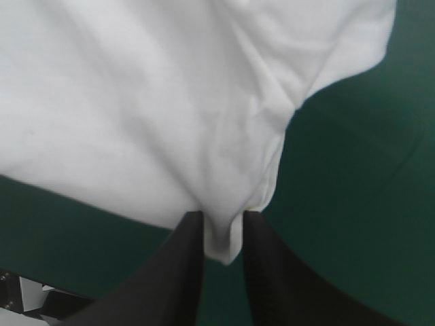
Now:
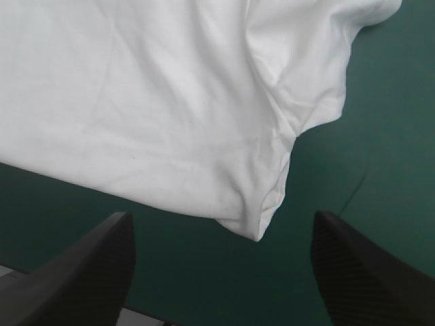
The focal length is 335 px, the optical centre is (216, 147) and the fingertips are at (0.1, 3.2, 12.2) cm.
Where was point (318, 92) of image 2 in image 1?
[340, 16]
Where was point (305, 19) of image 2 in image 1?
out of view
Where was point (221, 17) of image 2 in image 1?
out of view
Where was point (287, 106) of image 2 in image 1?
[277, 51]
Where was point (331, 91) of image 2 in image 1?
[365, 9]
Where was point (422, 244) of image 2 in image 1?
out of view
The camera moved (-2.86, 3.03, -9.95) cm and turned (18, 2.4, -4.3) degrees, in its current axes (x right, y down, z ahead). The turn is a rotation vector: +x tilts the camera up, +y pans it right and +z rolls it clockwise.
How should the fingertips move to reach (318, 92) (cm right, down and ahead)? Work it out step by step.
Same point in image 1: (340, 16)
Lens distortion: small
Without the rotation = (340, 16) rotated by (-18, -2.4, 4.3) degrees = (322, 136)
Parallax in y = 136 - 92 = 44 px
Pixels from centre = 136 - 147 = -11 px
Depth = (focal length * move down - pixels from centre * move ahead) / parallax = (335 * 3.03 - (-11) * (-9.95)) / 44 = (1015.05 - 109.45) / 44 = 905.6 / 44 = 20.6 cm
Right of the camera = (x - centre x) * depth / focal length = (318 - 216) * 20.6 / 335 = 6.3 cm
Down from the camera = (y - centre y) * depth / focal length = (92 - 147) * 20.6 / 335 = -3.4 cm
From the fingertips = (right, down, depth) - fingertips = (6.3, -3.4, 20.6) - (0.1, 3.2, 12.2) = (6.2, -6.6, 8.4) cm
If I closed now, would that point be between the fingertips? no
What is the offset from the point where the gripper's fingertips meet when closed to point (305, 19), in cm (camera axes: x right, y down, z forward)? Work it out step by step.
Same point in image 1: out of view, so can't triangulate
Estimated depth ~ 20.6 cm
Right of the camera = (x - centre x) * depth / focal length = (305 - 216) * 20.6 / 335 = 5.5 cm
Down from the camera = (y - centre y) * depth / focal length = (19 - 147) * 20.6 / 335 = -7.9 cm
From the fingertips = (right, down, depth) - fingertips = (5.5, -7.9, 20.6) - (0.1, 3.2, 12.2) = (5.4, -11.1, 8.4) cm
If I closed now, would that point be between the fingertips? no
